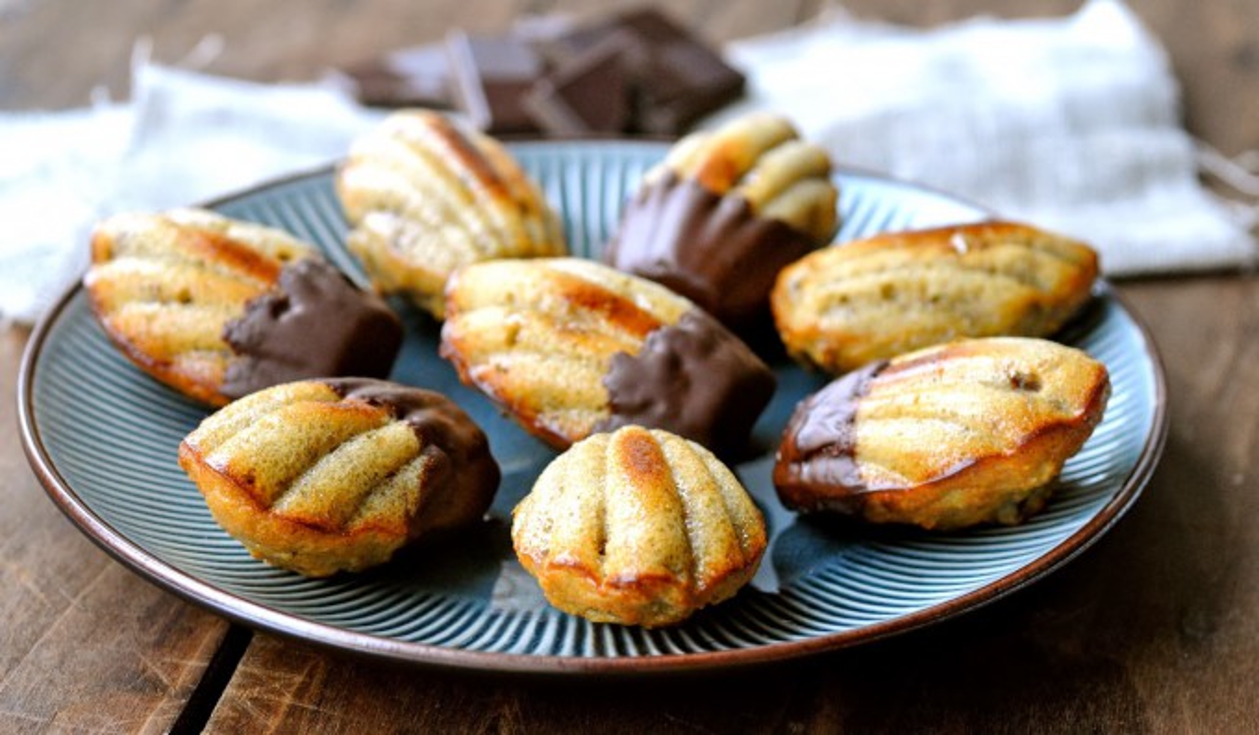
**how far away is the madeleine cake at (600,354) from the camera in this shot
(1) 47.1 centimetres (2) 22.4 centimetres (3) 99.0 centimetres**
1

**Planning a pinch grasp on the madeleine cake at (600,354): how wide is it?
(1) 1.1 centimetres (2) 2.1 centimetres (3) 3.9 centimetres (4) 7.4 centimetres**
3

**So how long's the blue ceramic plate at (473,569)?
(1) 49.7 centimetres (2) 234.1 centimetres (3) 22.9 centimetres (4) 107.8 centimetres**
3

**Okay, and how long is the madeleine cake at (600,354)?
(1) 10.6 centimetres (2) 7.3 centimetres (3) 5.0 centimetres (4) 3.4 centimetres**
2

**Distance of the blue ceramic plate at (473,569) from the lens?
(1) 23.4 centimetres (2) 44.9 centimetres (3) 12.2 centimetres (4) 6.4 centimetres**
2

